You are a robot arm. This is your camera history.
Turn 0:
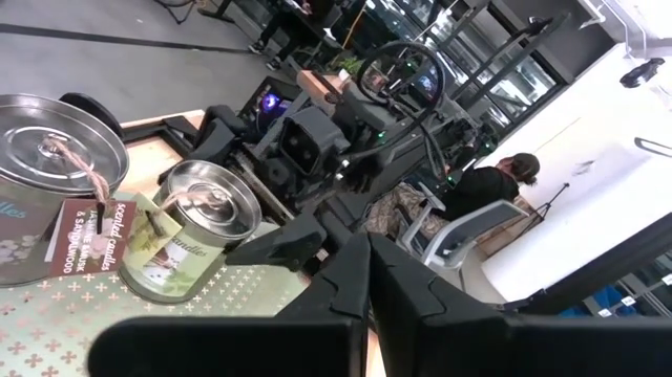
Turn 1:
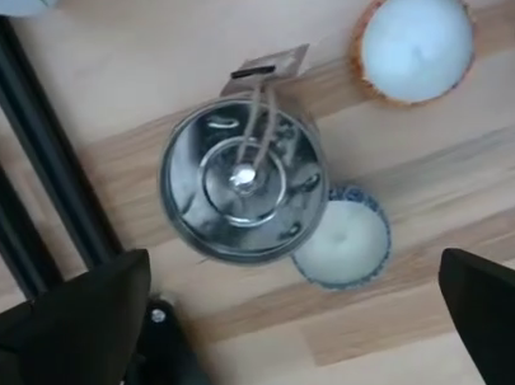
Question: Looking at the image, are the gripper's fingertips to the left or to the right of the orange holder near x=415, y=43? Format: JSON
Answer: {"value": "left"}

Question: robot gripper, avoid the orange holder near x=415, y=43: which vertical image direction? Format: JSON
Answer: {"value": "down"}

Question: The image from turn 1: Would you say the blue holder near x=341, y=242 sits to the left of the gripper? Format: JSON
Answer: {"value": false}

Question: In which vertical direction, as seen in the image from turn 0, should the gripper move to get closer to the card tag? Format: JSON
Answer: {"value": "down"}

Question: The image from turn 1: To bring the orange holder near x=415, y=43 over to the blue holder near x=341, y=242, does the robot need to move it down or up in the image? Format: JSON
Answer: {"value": "down"}

